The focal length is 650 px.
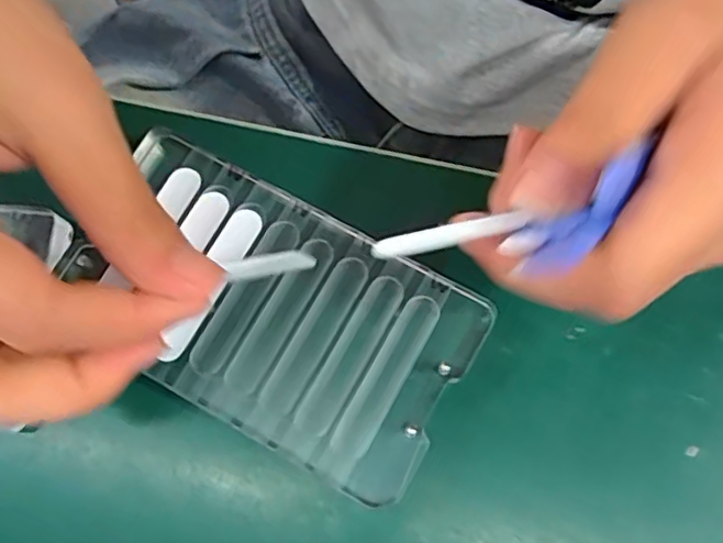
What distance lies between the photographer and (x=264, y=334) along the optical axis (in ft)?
0.635

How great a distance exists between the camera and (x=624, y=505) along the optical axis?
19.3cm

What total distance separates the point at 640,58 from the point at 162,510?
17.3cm

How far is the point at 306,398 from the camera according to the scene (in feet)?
0.618

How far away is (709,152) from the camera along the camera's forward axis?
0.445 feet

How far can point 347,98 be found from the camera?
0.377 meters

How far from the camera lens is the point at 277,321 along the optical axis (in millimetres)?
194

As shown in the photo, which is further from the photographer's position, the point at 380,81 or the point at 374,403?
the point at 380,81

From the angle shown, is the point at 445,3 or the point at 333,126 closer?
the point at 445,3

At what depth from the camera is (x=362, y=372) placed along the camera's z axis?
19.0 centimetres

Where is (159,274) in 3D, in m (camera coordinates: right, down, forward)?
(-0.048, 0.001, 0.156)

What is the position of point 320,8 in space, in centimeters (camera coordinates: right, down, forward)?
(-2.2, -14.2, 35.3)

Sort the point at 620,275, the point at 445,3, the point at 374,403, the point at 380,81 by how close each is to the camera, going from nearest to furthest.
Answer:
1. the point at 620,275
2. the point at 374,403
3. the point at 445,3
4. the point at 380,81

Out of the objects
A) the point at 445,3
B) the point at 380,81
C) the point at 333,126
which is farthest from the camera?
the point at 333,126

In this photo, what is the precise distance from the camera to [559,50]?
0.304 m

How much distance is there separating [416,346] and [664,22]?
0.103 metres

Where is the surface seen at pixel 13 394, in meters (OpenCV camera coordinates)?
(-0.077, 0.027, 0.145)

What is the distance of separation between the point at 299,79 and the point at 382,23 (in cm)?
7.6

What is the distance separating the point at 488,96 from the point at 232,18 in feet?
0.589

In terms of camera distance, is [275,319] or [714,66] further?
[275,319]

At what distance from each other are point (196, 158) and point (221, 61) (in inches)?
7.89

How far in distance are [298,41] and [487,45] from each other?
0.132 m

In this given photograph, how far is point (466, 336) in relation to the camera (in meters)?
0.199
